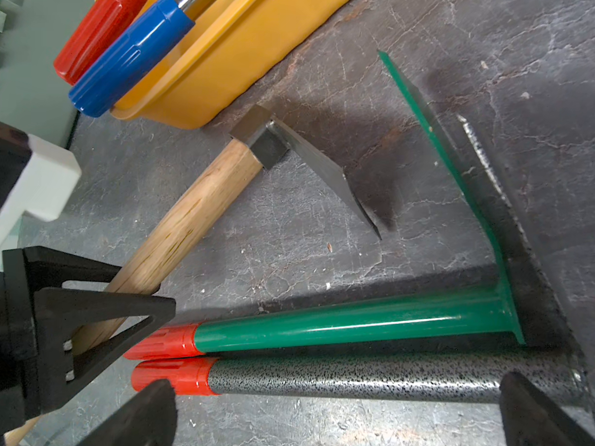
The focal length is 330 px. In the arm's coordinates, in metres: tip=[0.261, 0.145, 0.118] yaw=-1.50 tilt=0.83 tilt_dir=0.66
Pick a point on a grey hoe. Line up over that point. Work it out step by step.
Grey hoe: at (380, 373)
Where the gripper would land: (420, 358)
Error right in the picture ≈ -0.022 m
Error up in the picture ≈ -0.008 m
Picture right, in the arm's axes = (cos(yaw), sin(yaw)) = (cos(-1.50), sin(-1.50)) = (0.071, -0.997)
Picture up, in the arm's axes = (-sin(yaw), cos(yaw)) = (0.997, 0.071)
Move = error right × picture right + error up × picture up = -0.022 × (0.071, -0.997) + (-0.008) × (0.997, 0.071) = (-0.010, 0.021) m
Goal = tip + move = (0.261, 0.145) + (-0.010, 0.021) = (0.251, 0.166) m
Distance to move = √((-0.010)² + 0.021²) = 0.023 m
Lined up already (within 0.02 m)? 0.023 ≥ 0.02, so no
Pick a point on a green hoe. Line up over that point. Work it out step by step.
Green hoe: at (345, 322)
Where the gripper would land: (420, 358)
Error right in the picture ≈ -0.045 m
Error up in the picture ≈ 0.014 m
Picture right, in the arm's axes = (cos(yaw), sin(yaw)) = (cos(-1.50), sin(-1.50)) = (0.071, -0.997)
Picture up, in the arm's axes = (-sin(yaw), cos(yaw)) = (0.997, 0.071)
Move = error right × picture right + error up × picture up = -0.045 × (0.071, -0.997) + 0.014 × (0.997, 0.071) = (0.011, 0.046) m
Goal = tip + move = (0.261, 0.145) + (0.011, 0.046) = (0.272, 0.191) m
Distance to move = √(0.011² + 0.046²) = 0.047 m
Lined up already (within 0.02 m)? 0.047 ≥ 0.02, so no
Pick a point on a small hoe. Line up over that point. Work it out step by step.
Small hoe: at (198, 210)
Where the gripper would land: (420, 358)
Error right in the picture ≈ -0.139 m
Error up in the picture ≈ 0.080 m
Picture right, in the arm's axes = (cos(yaw), sin(yaw)) = (cos(-1.50), sin(-1.50)) = (0.071, -0.997)
Picture up, in the arm's axes = (-sin(yaw), cos(yaw)) = (0.997, 0.071)
Move = error right × picture right + error up × picture up = -0.139 × (0.071, -0.997) + 0.080 × (0.997, 0.071) = (0.070, 0.144) m
Goal = tip + move = (0.261, 0.145) + (0.070, 0.144) = (0.331, 0.289) m
Distance to move = √(0.070² + 0.144²) = 0.160 m
Lined up already (within 0.02 m)? 0.160 ≥ 0.02, so no
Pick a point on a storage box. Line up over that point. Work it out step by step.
Storage box: at (239, 48)
Where the gripper would land: (420, 358)
Error right in the picture ≈ -0.114 m
Error up in the picture ≈ 0.189 m
Picture right, in the arm's axes = (cos(yaw), sin(yaw)) = (cos(-1.50), sin(-1.50)) = (0.071, -0.997)
Picture up, in the arm's axes = (-sin(yaw), cos(yaw)) = (0.997, 0.071)
Move = error right × picture right + error up × picture up = -0.114 × (0.071, -0.997) + 0.189 × (0.997, 0.071) = (0.180, 0.127) m
Goal = tip + move = (0.261, 0.145) + (0.180, 0.127) = (0.441, 0.272) m
Distance to move = √(0.180² + 0.127²) = 0.220 m
Lined up already (within 0.02 m)? 0.220 ≥ 0.02, so no
